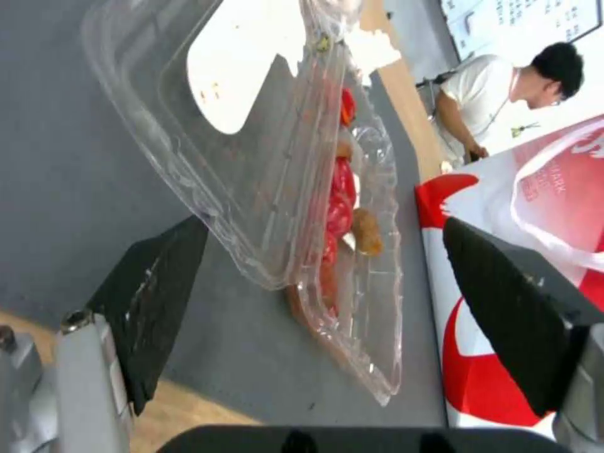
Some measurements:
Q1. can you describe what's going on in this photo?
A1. a gripper with two black fingers is reaching over a dark grey surface, where an open clear plastic container holds some red and brownish pieces. a red and white bag sits off to the right. behind it, a dark-haired person in a white top is looking down.

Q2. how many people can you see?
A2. there's one person in view.

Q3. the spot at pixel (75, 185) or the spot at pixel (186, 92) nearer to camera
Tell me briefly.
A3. The spot at pixel (75, 185) is nearer the lens.

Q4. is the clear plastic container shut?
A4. no, its lid is hanging open.

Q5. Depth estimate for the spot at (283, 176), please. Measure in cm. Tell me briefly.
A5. Looks like 18.6cm.

